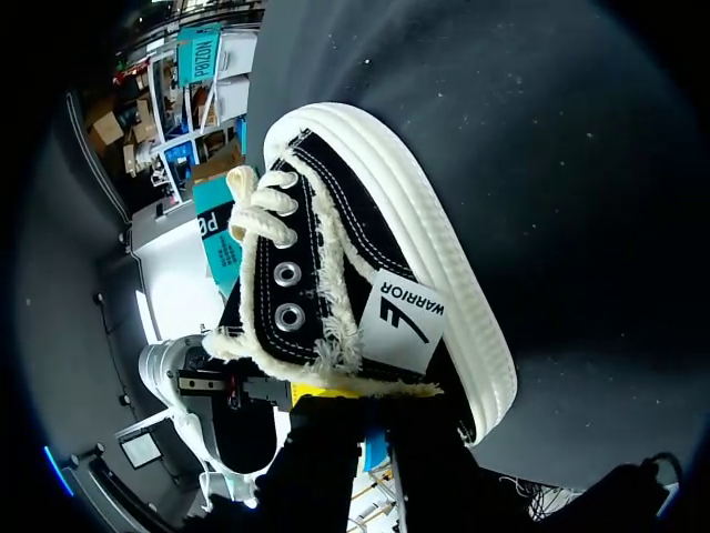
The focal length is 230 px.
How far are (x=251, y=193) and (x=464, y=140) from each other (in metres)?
0.120

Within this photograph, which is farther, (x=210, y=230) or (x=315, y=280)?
(x=210, y=230)

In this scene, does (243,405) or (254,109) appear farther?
(254,109)

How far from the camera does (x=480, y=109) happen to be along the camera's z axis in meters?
0.067

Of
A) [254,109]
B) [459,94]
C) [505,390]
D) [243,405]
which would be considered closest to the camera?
[459,94]

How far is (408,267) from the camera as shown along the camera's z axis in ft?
0.319

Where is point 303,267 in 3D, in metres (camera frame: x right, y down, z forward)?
(-0.028, -0.007, 0.094)

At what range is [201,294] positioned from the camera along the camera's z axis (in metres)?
2.781

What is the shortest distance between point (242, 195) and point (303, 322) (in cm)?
9.4

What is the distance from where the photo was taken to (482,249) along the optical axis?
0.099m

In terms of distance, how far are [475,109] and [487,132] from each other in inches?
0.46

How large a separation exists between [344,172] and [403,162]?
30 millimetres

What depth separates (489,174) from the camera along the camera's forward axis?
80 mm

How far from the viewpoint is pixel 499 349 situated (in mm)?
97

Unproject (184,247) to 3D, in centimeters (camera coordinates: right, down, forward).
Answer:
(-288.6, -55.8, 275.4)

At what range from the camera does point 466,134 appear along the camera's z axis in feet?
0.260

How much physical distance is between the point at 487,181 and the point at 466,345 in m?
0.071

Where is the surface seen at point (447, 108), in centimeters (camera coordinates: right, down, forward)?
(3.5, -7.8, 7.9)

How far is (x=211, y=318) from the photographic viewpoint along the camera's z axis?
2780 millimetres

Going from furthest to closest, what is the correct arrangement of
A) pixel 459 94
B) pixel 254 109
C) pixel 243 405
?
pixel 254 109
pixel 243 405
pixel 459 94

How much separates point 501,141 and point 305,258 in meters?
0.095

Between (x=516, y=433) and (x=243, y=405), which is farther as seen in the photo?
(x=243, y=405)

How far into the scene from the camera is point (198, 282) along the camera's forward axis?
9.159 feet
